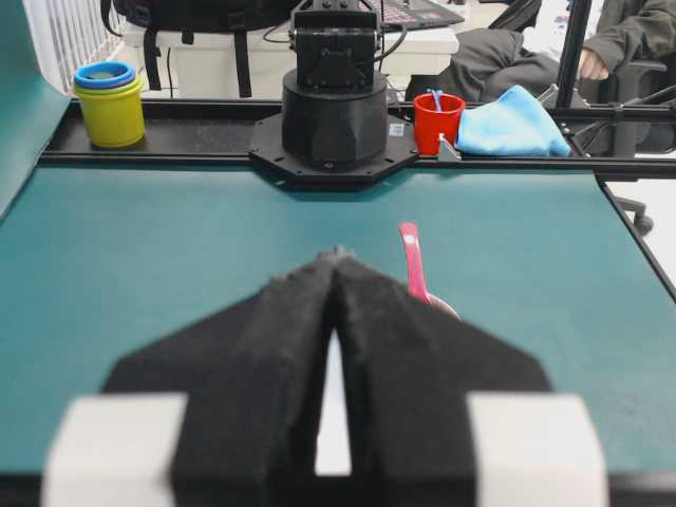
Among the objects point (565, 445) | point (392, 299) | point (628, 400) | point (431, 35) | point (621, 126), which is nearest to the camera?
point (565, 445)

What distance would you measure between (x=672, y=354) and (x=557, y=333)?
9.4 centimetres

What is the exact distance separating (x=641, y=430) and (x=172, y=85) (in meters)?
1.32

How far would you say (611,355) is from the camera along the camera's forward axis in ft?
1.83

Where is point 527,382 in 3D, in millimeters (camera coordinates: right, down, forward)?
(21, 14, 70)

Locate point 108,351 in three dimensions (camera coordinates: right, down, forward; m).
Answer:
(-0.177, 0.083, 0.548)

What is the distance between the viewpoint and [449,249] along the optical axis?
677 mm

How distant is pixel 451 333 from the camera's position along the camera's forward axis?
0.08 metres

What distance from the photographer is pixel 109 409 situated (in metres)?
0.07

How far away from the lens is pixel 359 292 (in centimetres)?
9.8

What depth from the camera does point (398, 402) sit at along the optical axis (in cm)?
6.6

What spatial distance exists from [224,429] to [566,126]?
40.49 inches

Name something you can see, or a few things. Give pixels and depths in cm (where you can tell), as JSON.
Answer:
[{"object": "spoon", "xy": [413, 264]}, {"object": "blue cloth", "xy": [511, 120], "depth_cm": 87.7}]

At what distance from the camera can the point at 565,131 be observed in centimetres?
93.3

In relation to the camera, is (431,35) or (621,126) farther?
(431,35)

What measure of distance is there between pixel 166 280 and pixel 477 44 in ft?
4.14

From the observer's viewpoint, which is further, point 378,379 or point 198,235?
point 198,235

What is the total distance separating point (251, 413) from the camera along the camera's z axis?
65 mm
